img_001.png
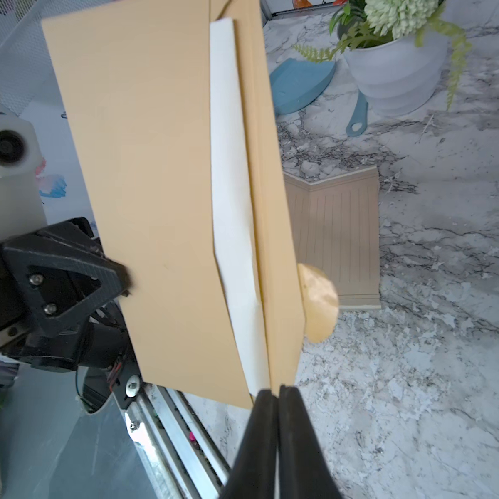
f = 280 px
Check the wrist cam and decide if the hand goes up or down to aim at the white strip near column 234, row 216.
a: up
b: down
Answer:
a
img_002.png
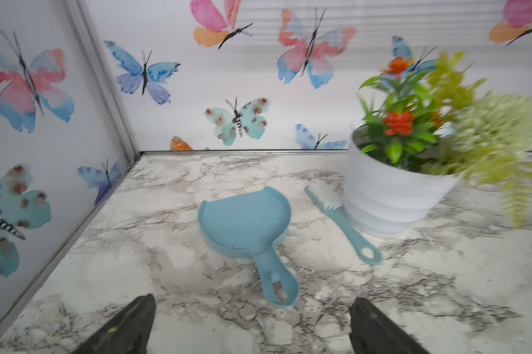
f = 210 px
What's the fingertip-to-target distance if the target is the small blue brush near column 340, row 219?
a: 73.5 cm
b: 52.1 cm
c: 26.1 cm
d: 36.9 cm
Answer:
c
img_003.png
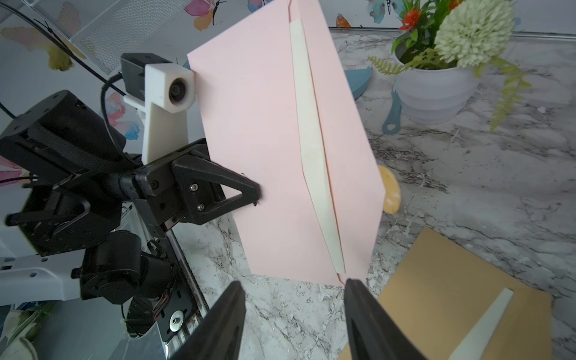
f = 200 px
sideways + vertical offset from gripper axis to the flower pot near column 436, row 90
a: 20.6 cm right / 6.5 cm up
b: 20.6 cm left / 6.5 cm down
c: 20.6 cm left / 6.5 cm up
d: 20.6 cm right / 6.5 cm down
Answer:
a
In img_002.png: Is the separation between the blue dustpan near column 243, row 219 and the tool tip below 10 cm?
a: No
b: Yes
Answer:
a
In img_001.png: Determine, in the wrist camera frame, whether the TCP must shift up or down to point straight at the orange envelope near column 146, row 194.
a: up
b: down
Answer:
a
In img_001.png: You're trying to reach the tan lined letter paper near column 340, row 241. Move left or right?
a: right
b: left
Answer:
a
